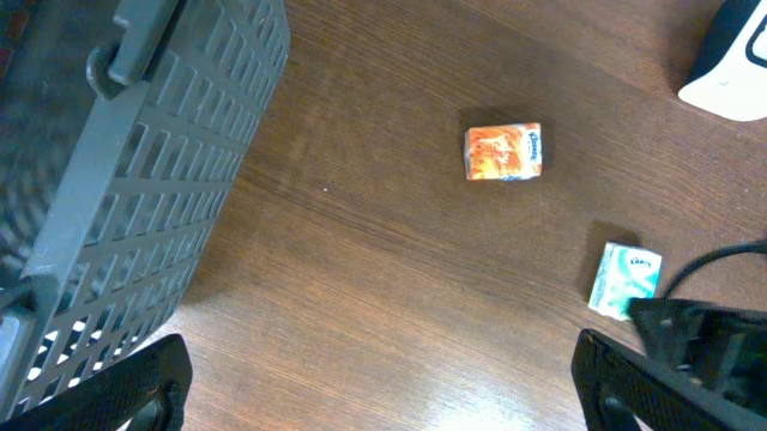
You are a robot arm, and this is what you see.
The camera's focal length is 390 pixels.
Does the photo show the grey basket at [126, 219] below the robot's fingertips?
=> no
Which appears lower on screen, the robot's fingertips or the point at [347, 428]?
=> the point at [347, 428]
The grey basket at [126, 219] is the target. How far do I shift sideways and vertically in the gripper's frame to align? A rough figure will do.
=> left 6 in, down 1 in
